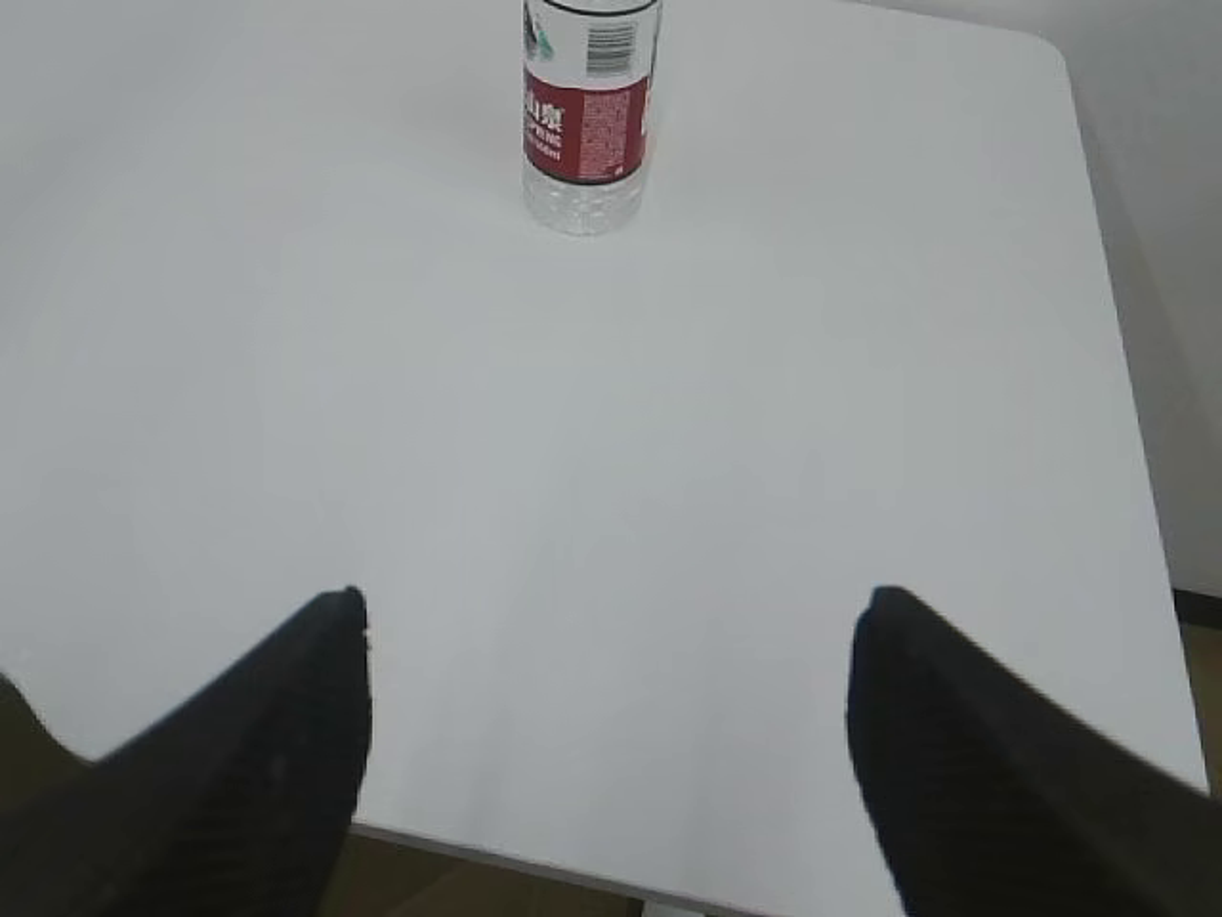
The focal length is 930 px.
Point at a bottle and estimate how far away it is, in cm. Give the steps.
Pixel: (589, 115)
Edge pixels: (524, 117), (650, 117)
Apparent size = 650 - 524 = 126 px
Physical size ≈ 6.0 cm
Depth = focal length × physical size / apparent size = 930 × 6.0 / 126 = 44.3 cm
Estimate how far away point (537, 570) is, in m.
0.38
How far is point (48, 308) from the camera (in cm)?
43.3
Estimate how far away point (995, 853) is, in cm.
8.2
